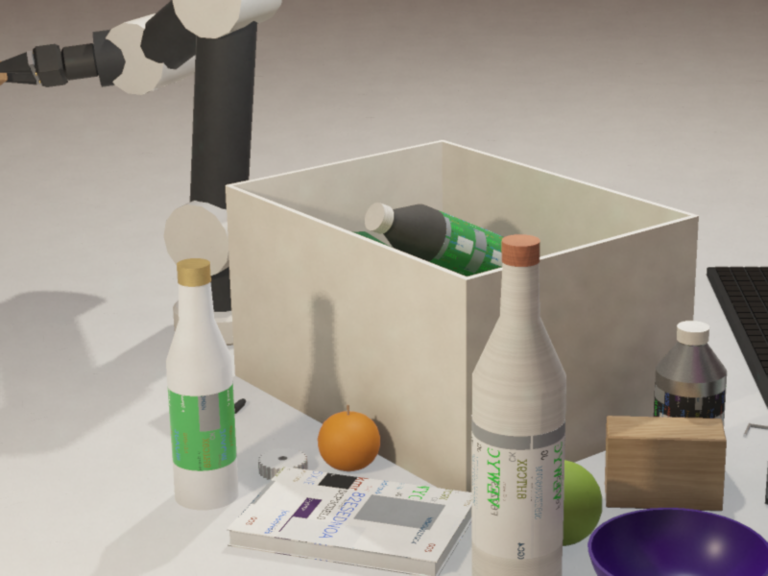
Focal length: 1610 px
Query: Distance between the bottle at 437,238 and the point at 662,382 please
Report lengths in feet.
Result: 1.0
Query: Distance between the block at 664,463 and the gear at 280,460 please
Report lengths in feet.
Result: 1.2
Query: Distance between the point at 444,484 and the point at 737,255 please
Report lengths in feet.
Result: 2.6
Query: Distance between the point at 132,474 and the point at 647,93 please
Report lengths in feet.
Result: 5.9
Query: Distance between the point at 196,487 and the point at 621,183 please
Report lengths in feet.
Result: 4.0
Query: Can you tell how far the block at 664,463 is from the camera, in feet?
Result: 4.8
